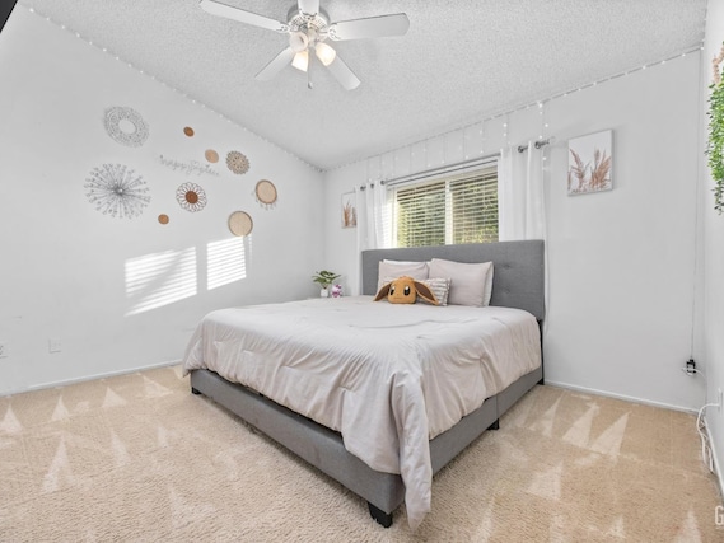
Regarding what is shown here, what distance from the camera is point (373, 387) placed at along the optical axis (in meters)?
1.29

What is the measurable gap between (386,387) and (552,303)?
2105mm

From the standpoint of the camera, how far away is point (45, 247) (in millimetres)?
2743

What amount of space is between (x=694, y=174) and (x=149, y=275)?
173 inches

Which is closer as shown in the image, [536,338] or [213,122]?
[536,338]

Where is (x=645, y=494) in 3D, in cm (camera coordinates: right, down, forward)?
(120, 95, 145)

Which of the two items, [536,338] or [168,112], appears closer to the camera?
[536,338]

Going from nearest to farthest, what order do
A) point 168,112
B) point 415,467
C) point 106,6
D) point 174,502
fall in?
point 415,467 < point 174,502 < point 106,6 < point 168,112

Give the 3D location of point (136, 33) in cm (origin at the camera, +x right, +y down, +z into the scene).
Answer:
(-192, -202, 283)

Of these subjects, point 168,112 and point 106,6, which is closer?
point 106,6

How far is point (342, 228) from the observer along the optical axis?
4.53 m

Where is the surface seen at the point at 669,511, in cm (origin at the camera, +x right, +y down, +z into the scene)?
(121, 94, 134)

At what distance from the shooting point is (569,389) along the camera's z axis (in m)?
2.66

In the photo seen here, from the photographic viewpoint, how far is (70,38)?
9.42ft

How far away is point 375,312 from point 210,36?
2630mm

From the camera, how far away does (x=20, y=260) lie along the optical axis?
2.65 m

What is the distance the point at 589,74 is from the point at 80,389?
15.2 ft

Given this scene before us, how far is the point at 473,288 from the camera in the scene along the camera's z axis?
9.22 ft

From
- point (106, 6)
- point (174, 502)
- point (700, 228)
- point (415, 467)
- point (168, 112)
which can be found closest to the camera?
point (415, 467)

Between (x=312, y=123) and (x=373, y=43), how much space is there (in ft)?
4.32

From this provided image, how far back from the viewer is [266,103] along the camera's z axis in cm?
346

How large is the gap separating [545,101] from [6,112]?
169 inches

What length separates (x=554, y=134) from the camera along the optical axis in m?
2.75
